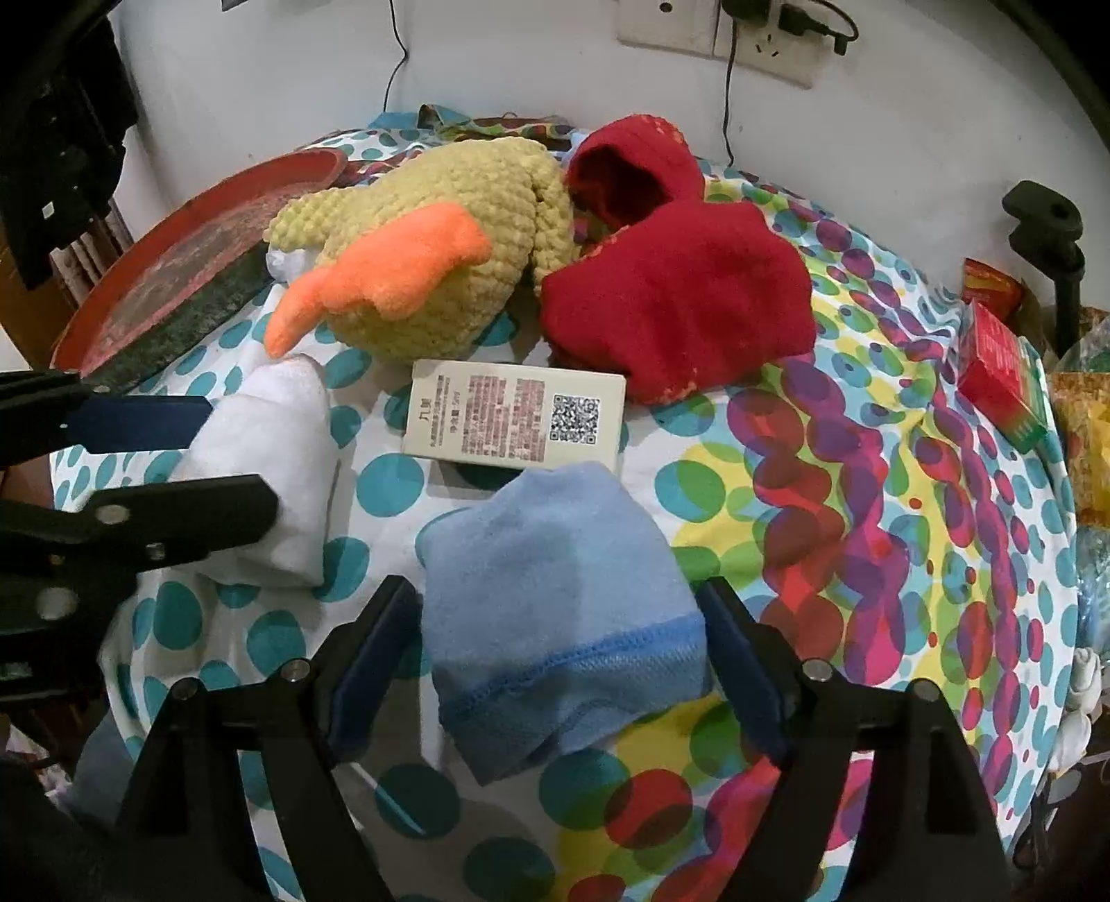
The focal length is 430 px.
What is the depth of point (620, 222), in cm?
16.5
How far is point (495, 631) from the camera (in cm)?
9.0
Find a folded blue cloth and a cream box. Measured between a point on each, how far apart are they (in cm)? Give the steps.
Folded blue cloth: at (562, 611), depth ≈ 8.9 cm
Cream box: at (514, 417), depth ≈ 12.1 cm
Difference across the image ≈ 4.7 cm
Depth difference = 12.1 − 8.9 = 3.2 cm
Straight-line distance = √(difference across the image² + depth difference²) = √(4.7² + 3.2²) = 5.7 cm
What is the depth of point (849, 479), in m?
0.14
